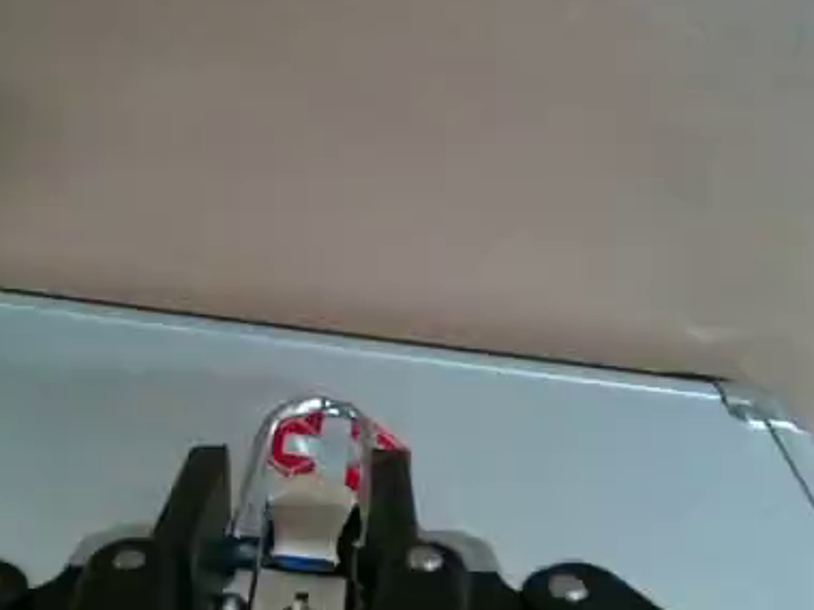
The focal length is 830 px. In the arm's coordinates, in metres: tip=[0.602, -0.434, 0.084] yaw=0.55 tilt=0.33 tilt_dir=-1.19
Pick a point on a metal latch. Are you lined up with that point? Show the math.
Metal latch: pixel (298, 553)
Going straight down, the gripper lands at: (302, 492)
Offset right in the image ~ 0.001 m
Offset up in the image ~ 0.000 m
Image right, in the arm's axes = (cos(yaw), sin(yaw)) = (cos(0.55), sin(0.55)) = (0.853, 0.523)
Image up, in the arm's axes = (-sin(yaw), cos(yaw)) = (-0.523, 0.853)
Move = offset right * image right + offset up * image up = 0.001 * (0.853, 0.523) + 0.000 * (-0.523, 0.853) = (0.001, 0.001) m
Goal = tip + move = (0.602, -0.434) + (0.001, 0.001) = (0.603, -0.433) m
Distance to move = sqrt(0.001**2 + 0.001**2) = 0.001 m
Lined up (within 0.02 m)? 0.001 < 0.02, so yes
